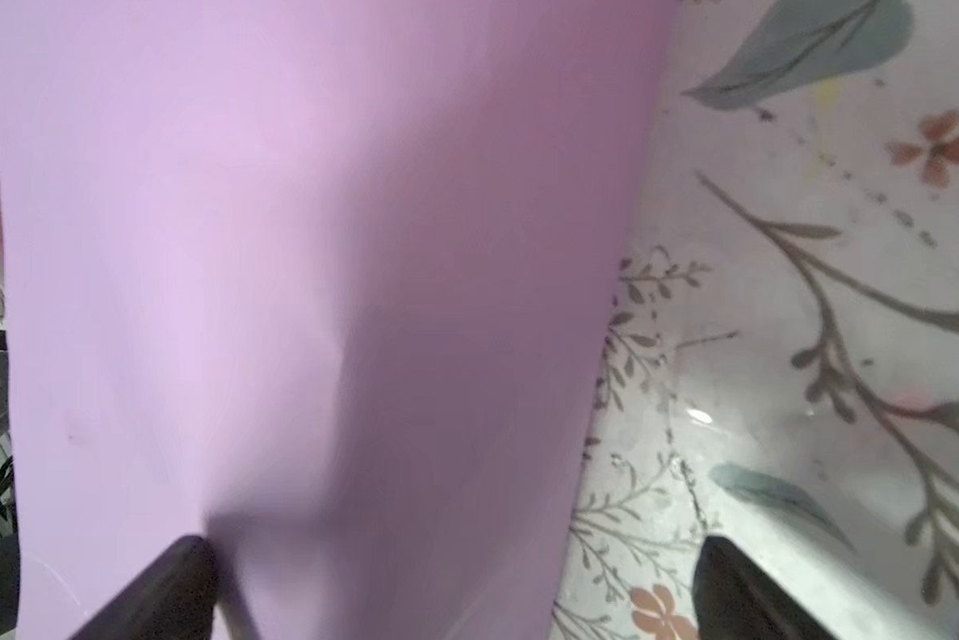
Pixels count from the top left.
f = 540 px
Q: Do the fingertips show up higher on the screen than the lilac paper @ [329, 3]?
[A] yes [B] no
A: B
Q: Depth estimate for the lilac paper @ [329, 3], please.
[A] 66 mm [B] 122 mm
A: A
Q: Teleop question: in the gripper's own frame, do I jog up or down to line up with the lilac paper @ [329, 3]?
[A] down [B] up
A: B
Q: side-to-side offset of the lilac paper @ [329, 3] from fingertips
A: left 16 mm
